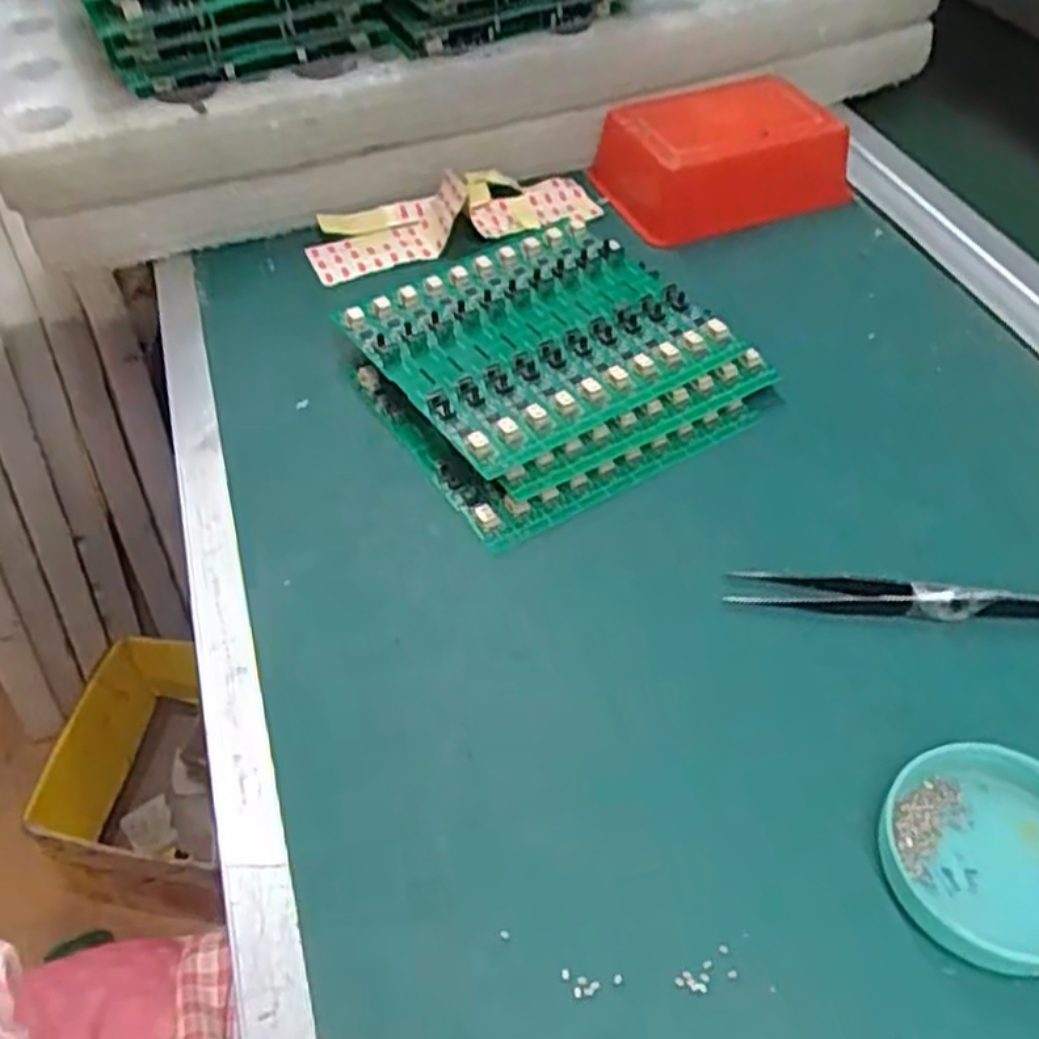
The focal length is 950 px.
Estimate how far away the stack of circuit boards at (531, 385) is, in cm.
43.2
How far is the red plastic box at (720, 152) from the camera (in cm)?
54.3
